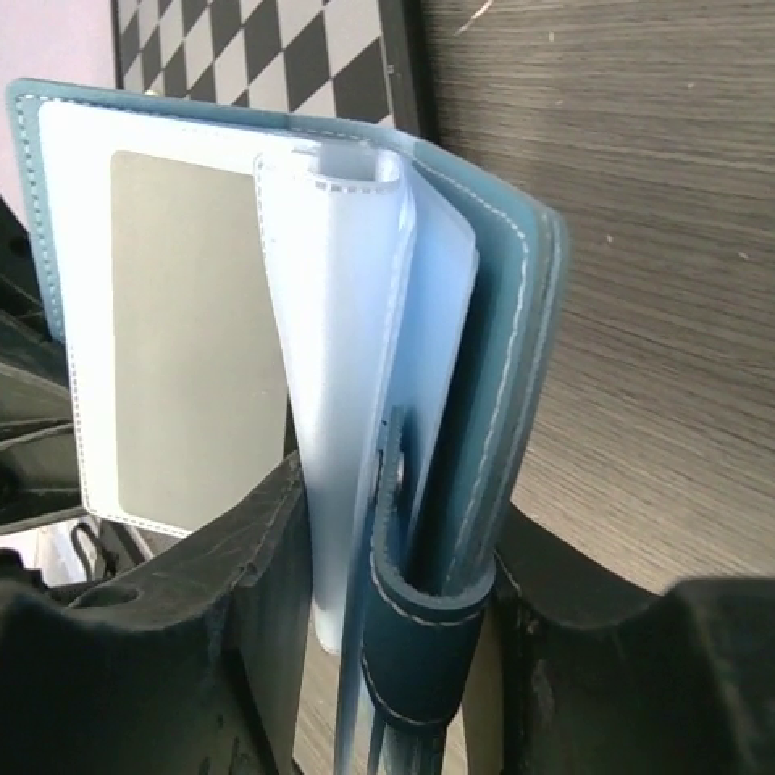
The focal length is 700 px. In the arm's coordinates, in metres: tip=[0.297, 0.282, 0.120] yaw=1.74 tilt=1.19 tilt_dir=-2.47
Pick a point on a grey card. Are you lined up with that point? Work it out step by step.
Grey card: at (197, 346)
Going straight down, the gripper lands at: (648, 460)
Gap right in the image ≈ -0.022 m
Gap up in the image ≈ 0.025 m
Image right, in the arm's axes = (cos(yaw), sin(yaw)) = (cos(1.74), sin(1.74)) = (-0.168, 0.986)
Image up, in the arm's axes = (-sin(yaw), cos(yaw)) = (-0.986, -0.168)
Move = gap right × image right + gap up × image up = -0.022 × (-0.168, 0.986) + 0.025 × (-0.986, -0.168) = (-0.021, -0.026) m
Target = tip + move = (0.297, 0.282) + (-0.021, -0.026) = (0.276, 0.256) m
Distance to move = √((-0.021)² + (-0.026)²) = 0.033 m
Lined up (within 0.02 m)? 0.033 ≥ 0.02, so no
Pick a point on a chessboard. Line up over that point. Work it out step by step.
Chessboard: at (317, 57)
Going straight down, the gripper lands at: (648, 460)
Gap right in the image ≈ -0.143 m
Gap up in the image ≈ 0.180 m
Image right, in the arm's axes = (cos(yaw), sin(yaw)) = (cos(1.74), sin(1.74)) = (-0.168, 0.986)
Image up, in the arm's axes = (-sin(yaw), cos(yaw)) = (-0.986, -0.168)
Move = gap right × image right + gap up × image up = -0.143 × (-0.168, 0.986) + 0.180 × (-0.986, -0.168) = (-0.153, -0.171) m
Target = tip + move = (0.297, 0.282) + (-0.153, -0.171) = (0.144, 0.111) m
Distance to move = √((-0.153)² + (-0.171)²) = 0.229 m
Already lined up (within 0.02 m)? 0.229 ≥ 0.02, so no
